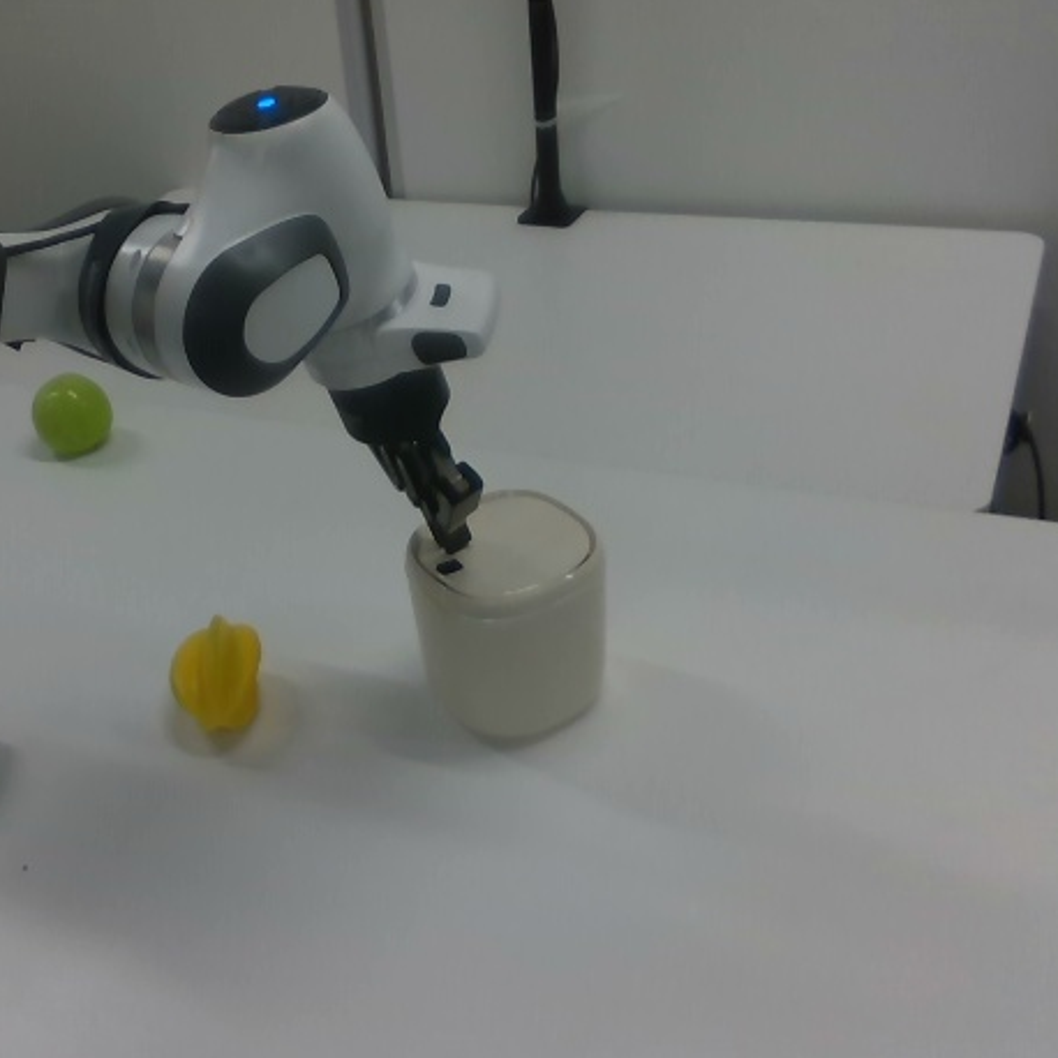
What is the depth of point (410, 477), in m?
0.940
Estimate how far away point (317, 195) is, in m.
0.781
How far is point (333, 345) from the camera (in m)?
0.848
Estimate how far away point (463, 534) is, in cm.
99.0
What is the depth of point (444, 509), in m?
0.932
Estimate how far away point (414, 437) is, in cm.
90.4
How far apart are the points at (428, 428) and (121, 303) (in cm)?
22.4
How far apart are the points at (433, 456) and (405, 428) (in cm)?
3.2
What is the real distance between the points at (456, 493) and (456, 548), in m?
0.093
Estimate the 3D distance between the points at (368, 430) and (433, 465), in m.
0.049
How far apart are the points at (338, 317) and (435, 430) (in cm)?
11.7
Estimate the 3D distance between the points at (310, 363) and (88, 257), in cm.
15.2
